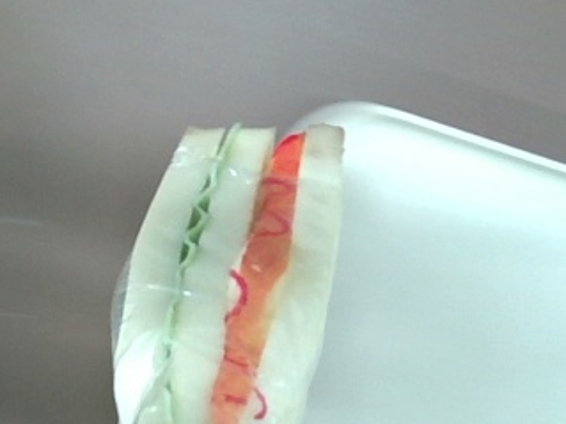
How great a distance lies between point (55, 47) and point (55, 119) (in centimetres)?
2.9

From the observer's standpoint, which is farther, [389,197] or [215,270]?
[389,197]

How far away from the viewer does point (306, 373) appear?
161mm

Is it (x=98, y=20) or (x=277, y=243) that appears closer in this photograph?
(x=277, y=243)

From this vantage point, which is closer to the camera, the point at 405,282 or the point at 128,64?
the point at 128,64

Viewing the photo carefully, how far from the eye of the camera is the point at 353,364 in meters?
0.310

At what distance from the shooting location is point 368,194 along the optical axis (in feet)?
0.971

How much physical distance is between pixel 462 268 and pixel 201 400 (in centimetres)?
18.9

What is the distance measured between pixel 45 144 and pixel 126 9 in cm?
6.5

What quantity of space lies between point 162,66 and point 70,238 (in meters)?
0.083

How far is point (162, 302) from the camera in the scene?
0.518ft

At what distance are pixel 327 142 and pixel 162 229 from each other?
0.059 meters

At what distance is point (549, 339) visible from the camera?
0.312 metres

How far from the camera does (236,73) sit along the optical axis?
0.938ft

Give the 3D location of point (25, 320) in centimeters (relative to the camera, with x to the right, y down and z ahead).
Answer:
(-11.5, 4.8, 29.9)

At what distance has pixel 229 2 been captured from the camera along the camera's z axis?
0.281 metres

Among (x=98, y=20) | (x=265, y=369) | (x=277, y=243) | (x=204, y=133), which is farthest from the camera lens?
(x=98, y=20)

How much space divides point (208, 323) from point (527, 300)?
19.9cm

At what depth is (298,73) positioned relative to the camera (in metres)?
0.287

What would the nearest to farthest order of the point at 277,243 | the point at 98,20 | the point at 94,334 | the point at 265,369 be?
the point at 265,369
the point at 277,243
the point at 98,20
the point at 94,334

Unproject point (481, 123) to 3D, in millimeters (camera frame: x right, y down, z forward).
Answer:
(83, -37, 295)

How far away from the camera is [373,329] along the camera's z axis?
12.09 inches

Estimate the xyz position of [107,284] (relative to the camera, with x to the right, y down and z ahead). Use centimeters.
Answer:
(-7.7, 3.2, 29.8)
